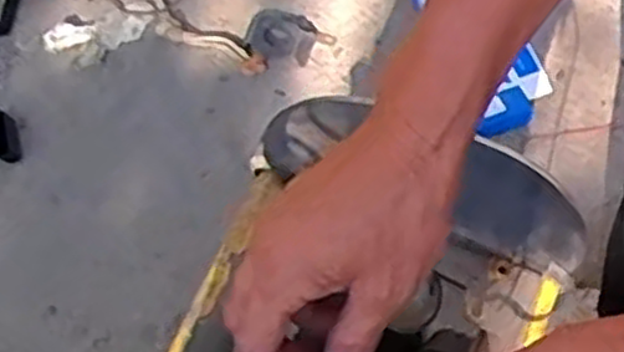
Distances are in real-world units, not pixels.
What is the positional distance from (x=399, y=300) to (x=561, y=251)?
32.4 centimetres

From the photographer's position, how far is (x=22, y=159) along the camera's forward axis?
133.0 centimetres

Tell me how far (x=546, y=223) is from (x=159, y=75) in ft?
2.693

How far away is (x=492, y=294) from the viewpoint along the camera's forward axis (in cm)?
68.0

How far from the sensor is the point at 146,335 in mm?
1248

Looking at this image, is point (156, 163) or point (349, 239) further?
point (156, 163)

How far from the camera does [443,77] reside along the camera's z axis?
383 millimetres

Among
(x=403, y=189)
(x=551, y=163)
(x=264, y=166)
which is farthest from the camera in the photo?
(x=551, y=163)

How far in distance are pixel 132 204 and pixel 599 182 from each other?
26.80 inches

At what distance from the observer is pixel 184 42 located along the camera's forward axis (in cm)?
138.4

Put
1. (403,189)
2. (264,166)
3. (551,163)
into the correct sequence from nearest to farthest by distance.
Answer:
(403,189) < (264,166) < (551,163)

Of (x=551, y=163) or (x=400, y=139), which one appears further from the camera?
(x=551, y=163)

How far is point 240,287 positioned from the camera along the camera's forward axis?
0.427m

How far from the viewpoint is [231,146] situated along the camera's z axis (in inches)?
52.17

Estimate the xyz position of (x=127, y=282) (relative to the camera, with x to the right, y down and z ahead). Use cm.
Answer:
(-24.4, 14.5, 126.0)

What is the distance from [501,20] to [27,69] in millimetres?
1110

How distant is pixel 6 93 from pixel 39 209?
0.182 meters

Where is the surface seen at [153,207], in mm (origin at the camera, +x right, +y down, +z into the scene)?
(-218, 44, 1307)

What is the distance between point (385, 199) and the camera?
1.292 ft

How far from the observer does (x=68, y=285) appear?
4.162 ft

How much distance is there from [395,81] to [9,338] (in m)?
0.981

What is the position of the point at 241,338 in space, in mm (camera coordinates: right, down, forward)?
(-32, 76, 427)

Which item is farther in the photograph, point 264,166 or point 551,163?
point 551,163
